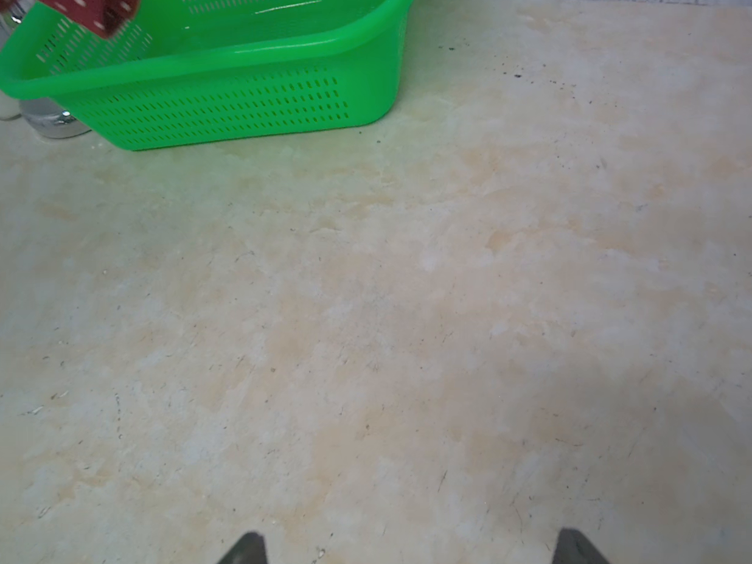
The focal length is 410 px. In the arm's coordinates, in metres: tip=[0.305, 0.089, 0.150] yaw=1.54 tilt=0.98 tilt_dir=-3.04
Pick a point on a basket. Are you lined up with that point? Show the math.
Basket: at (219, 104)
Spot straight below the gripper: (468, 534)
Gap right in the picture ≈ -0.183 m
Gap up in the picture ≈ 0.285 m
Picture right, in the arm's axes = (cos(yaw), sin(yaw)) = (cos(1.54), sin(1.54)) = (0.031, 1.000)
Picture up, in the arm's axes = (-sin(yaw), cos(yaw)) = (-1.000, 0.031)
Move = gap right * picture right + gap up * picture up = -0.183 * (0.031, 1.000) + 0.285 * (-1.000, 0.031) = (-0.291, -0.174) m
Target = tip + move = (0.305, 0.089) + (-0.291, -0.174) = (0.014, -0.085) m
Length of the move = sqrt((-0.291)^2 + (-0.174)^2) = 0.339 m
Lined up (within 0.02 m)? 0.339 >= 0.02, so no
